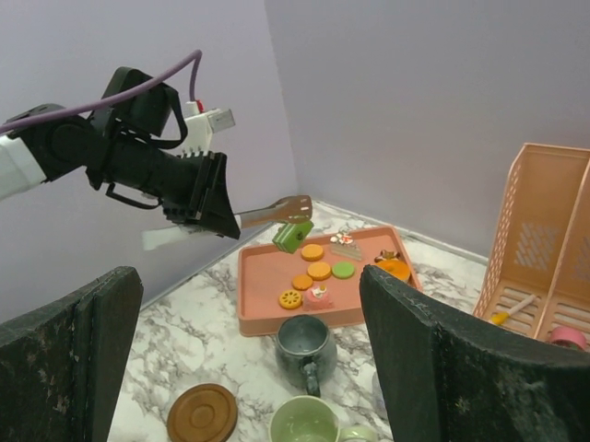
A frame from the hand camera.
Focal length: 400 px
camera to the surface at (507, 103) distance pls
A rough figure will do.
Its depth is about 65 cm.
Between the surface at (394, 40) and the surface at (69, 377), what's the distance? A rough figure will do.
The distance is about 77 cm.
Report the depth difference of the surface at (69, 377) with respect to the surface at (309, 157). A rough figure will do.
About -95 cm.
